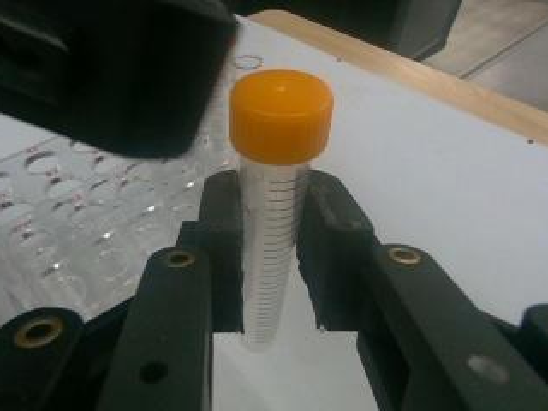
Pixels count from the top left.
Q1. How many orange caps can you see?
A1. There is one orange cap.

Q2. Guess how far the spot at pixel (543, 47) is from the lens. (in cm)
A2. 216.1 centimetres

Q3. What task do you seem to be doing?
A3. Handling a capped lab tube

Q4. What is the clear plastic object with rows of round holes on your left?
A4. It looks like a rack for holding tubes.

